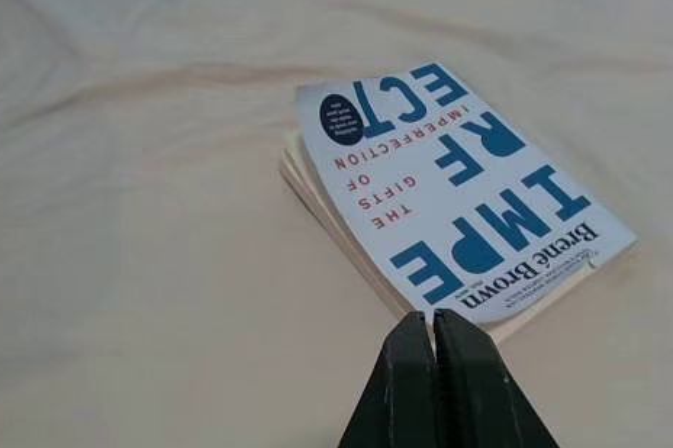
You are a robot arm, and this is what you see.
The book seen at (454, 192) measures 19.6 cm across.
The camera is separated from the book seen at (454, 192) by 36.6 cm.
